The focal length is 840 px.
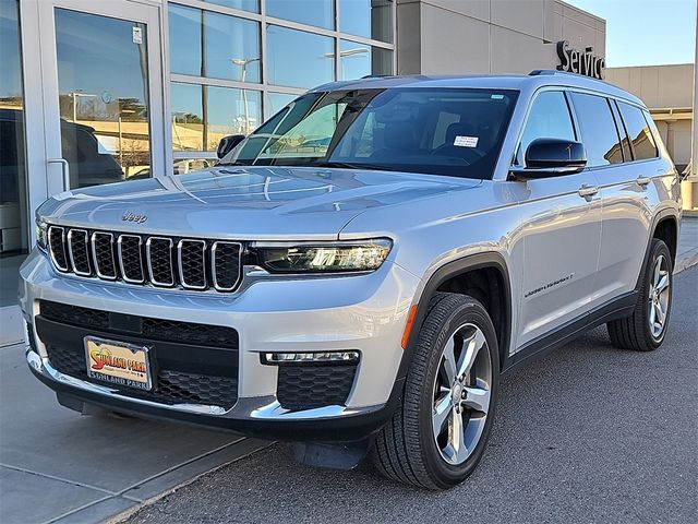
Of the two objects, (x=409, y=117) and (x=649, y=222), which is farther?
(x=649, y=222)

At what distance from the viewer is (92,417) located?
4668 mm

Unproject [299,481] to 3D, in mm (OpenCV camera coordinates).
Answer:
(-229, 1015, 3875)

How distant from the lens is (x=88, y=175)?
25.2ft

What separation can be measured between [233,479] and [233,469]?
11 cm

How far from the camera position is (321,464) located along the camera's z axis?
3.33 meters

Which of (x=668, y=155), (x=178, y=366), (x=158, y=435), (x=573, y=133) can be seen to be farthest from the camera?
(x=668, y=155)

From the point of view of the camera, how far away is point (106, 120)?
7793 millimetres

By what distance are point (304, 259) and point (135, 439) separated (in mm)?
1777

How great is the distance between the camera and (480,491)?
3.79m

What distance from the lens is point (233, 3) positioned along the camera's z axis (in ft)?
32.4

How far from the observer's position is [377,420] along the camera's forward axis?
10.6 ft

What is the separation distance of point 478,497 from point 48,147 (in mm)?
4989

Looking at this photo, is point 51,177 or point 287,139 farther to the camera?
point 51,177

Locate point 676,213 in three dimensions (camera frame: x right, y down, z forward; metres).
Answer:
(2.64, -0.39, 6.75)

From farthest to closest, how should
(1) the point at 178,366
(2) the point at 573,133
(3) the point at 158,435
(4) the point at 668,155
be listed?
(4) the point at 668,155, (2) the point at 573,133, (3) the point at 158,435, (1) the point at 178,366

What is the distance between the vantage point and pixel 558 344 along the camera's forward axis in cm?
489

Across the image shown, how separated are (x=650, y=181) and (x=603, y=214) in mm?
1154

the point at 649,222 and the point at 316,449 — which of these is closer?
the point at 316,449

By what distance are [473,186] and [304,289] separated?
129cm

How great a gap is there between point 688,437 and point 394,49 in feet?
29.0

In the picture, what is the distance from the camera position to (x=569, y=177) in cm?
483

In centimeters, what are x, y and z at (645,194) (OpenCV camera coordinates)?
(211, -48, 598)
